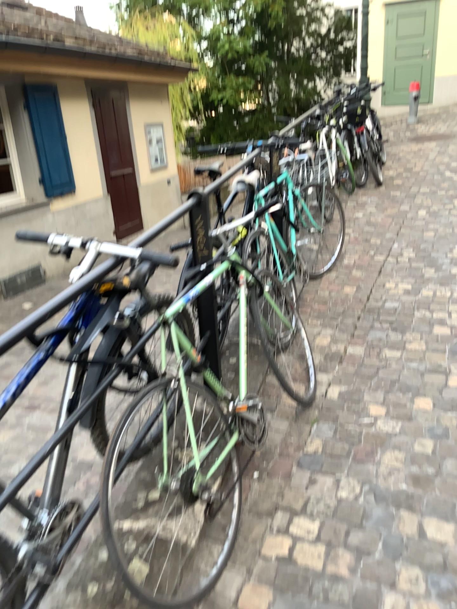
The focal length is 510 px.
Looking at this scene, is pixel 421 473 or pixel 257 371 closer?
pixel 421 473

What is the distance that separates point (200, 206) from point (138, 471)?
111cm

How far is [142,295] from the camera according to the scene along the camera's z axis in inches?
62.4

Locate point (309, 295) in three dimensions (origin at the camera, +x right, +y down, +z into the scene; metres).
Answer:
(0.55, -0.05, 3.46)

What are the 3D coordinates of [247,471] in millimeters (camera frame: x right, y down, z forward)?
(72, 667, 2004)

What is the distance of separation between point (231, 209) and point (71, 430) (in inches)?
59.4

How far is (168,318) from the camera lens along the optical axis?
1688 millimetres

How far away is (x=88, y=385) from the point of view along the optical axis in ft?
5.10

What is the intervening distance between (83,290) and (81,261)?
3.3 inches

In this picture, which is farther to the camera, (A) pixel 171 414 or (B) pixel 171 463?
(A) pixel 171 414

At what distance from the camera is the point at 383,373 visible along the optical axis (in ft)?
8.41

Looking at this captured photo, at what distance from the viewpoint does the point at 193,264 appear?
6.81 ft

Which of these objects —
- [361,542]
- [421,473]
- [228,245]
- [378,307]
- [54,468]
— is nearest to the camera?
[54,468]

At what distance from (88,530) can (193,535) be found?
37 cm

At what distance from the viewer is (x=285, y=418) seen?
2330 millimetres

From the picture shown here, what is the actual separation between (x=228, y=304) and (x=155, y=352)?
0.60 meters

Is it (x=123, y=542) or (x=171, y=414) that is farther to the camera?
(x=171, y=414)

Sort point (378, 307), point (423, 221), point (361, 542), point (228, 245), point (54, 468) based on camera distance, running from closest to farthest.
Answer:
1. point (54, 468)
2. point (361, 542)
3. point (228, 245)
4. point (378, 307)
5. point (423, 221)

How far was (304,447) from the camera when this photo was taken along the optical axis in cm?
213

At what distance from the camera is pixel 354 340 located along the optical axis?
2.89 m

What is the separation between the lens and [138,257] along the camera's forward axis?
1.45 metres

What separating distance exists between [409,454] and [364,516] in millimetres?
380

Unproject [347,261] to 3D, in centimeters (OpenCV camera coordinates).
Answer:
(93, -32, 400)
